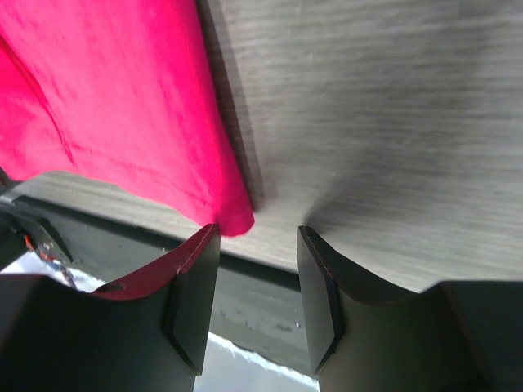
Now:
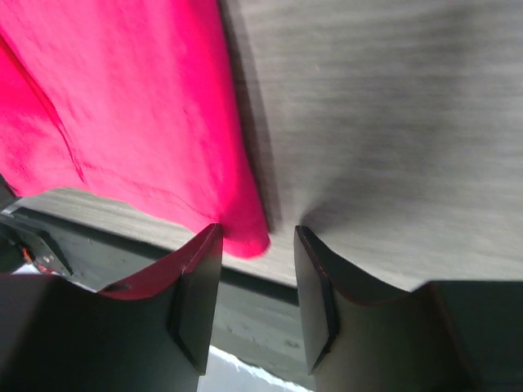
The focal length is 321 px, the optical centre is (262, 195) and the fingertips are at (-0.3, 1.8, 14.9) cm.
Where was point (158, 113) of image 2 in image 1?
[137, 87]
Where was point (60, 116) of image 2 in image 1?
[46, 96]
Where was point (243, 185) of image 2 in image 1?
[223, 162]
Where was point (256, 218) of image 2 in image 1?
[239, 196]
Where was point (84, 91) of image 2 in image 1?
[67, 69]
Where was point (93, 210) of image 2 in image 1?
[87, 194]
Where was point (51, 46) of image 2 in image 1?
[32, 23]
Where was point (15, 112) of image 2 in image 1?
[3, 93]
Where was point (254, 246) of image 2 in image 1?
[238, 225]
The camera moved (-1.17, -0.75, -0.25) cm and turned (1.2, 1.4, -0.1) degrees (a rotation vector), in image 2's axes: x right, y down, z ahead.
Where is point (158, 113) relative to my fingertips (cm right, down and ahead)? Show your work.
In image 1: (137, 87)
Lens distortion: small
With the camera's turn undone = (137, 87) rotated by (-1.2, -1.4, 0.1) degrees = (129, 93)
Disparity in x = 129 - 158 = -29 px
Pixels from centre = 129 - 262 = -133 px
Depth = (focal length · move right - pixels from centre · move ahead) / disparity = (321 · (-1.17) - (-133) · (-0.25)) / (-29) = (-375.57 - 33.25) / (-29) = -408.82 / (-29) = 14.1 cm
Right of the camera = (x - centre x) · depth / focal length = (158 - 262) · 14.1 / 321 = -4.6 cm
Down from the camera = (y - centre y) · depth / focal length = (113 - 195) · 14.1 / 321 = -3.6 cm
Offset = (right, down, depth) - fingertips = (-4.6, -3.6, 14.1) - (-0.3, 1.8, 14.9) = (-4.3, -5.4, -0.8) cm
Between the fingers? no
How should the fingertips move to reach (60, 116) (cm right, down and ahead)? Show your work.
In image 1: (46, 96)
Lens distortion: small
With the camera's turn undone = (46, 96) rotated by (-1.2, -1.4, 0.1) degrees = (36, 101)
Disparity in x = 36 - 60 = -24 px
Pixels from centre = 36 - 262 = -226 px
Depth = (focal length · move right - pixels from centre · move ahead) / disparity = (321 · (-1.17) - (-226) · (-0.25)) / (-24) = (-375.57 - 56.5) / (-24) = -432.07 / (-24) = 18.0 cm
Right of the camera ≈ -11.5 cm
Down from the camera ≈ -4.5 cm
Offset = (right, down, depth) - fingertips = (-11.5, -4.5, 18.0) - (-0.3, 1.8, 14.9) = (-11.2, -6.3, 3.1) cm
Between the fingers? no
